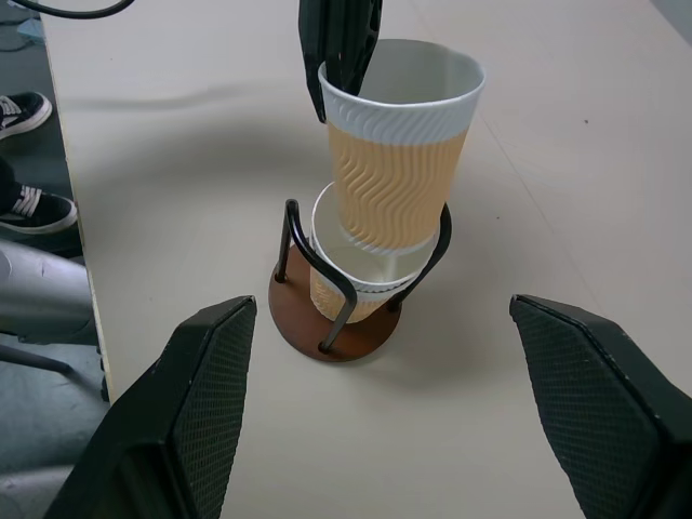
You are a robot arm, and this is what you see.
1. Need depth of the spot at x=357, y=201 from the camera. Report lengths in inches.
7.9 inches.
2. distance from camera to the spot at x=154, y=297? Report lengths in inches.
12.3 inches.
3. What's the straight distance from the spot at x=357, y=201 over to the spot at x=308, y=62? Report lengths in inches.
2.6 inches.
4. Straight-line distance, the spot at x=234, y=418 to the spot at x=327, y=28? Report lengths in inches.
6.4 inches.
5. The spot at x=308, y=62 and the spot at x=234, y=418: which is further from the camera?
The spot at x=308, y=62.
6. Judging by depth only, is the spot at x=68, y=383 nearer to the viewer than the spot at x=149, y=184?
No.
7. Quick one: depth of the spot at x=327, y=28? Report lengths in inches.
7.1 inches.
